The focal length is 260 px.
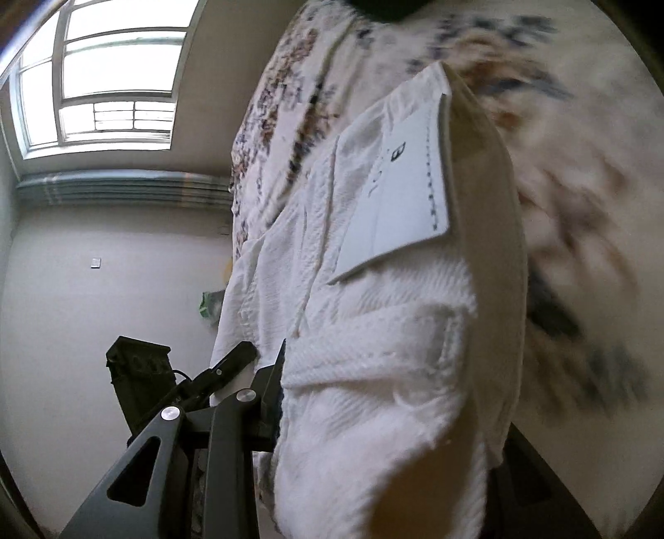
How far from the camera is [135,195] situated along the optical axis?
161.9 cm

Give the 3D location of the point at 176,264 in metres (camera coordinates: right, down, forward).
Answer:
(-1.362, -0.150, 1.963)

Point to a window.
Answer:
(104, 75)

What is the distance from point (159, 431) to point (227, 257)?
2.416 metres

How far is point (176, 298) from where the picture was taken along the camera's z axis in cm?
187.8

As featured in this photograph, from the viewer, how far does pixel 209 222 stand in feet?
7.438

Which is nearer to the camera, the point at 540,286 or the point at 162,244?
the point at 540,286

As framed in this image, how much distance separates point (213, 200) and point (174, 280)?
0.772m

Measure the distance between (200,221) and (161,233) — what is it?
1.371 feet

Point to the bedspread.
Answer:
[560, 145]

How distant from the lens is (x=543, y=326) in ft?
0.349

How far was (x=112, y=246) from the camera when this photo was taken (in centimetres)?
162.6

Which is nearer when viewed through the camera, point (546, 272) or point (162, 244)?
point (546, 272)

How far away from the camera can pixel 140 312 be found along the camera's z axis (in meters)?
1.650

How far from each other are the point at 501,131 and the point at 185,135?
1.966 meters

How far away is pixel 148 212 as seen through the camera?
190.9 centimetres

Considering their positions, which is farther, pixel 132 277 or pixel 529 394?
pixel 132 277

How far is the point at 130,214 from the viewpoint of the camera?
178.9cm

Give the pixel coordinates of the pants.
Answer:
(374,332)

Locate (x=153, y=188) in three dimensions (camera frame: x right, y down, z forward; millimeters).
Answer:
(-1523, -796, 1694)
